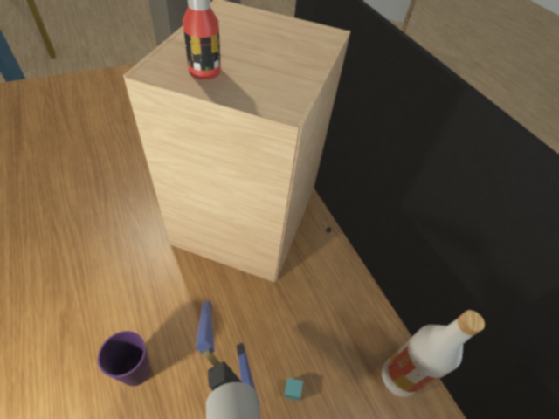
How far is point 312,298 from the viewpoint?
0.836 meters

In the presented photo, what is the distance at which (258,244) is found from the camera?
2.482 feet

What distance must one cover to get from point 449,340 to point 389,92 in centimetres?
80.2

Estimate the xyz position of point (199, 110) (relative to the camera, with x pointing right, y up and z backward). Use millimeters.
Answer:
(-118, 147, -537)

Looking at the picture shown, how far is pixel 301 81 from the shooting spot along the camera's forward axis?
0.572 m

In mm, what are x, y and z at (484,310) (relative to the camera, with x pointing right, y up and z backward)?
(570, -281, -1010)

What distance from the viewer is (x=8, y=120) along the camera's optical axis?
1.121 meters

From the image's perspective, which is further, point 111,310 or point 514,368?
point 514,368

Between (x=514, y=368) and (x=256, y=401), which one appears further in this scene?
(x=514, y=368)

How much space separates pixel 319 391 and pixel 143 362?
0.338 meters

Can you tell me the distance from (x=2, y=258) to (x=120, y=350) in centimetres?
40.4

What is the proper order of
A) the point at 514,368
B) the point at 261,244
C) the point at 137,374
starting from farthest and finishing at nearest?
the point at 514,368 > the point at 261,244 > the point at 137,374

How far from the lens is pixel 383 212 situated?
132.5 centimetres

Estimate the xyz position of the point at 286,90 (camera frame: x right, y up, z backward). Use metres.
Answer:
(0.010, 0.182, -0.553)

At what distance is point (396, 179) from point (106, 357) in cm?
96.2

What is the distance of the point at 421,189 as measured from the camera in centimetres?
110.7

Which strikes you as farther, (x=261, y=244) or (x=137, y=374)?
(x=261, y=244)

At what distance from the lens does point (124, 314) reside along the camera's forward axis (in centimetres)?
77.7

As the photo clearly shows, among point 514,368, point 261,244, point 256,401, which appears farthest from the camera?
point 514,368

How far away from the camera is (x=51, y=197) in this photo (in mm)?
953

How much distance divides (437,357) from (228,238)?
44.8cm

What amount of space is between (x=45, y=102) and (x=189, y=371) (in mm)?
1010

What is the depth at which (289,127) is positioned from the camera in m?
0.503
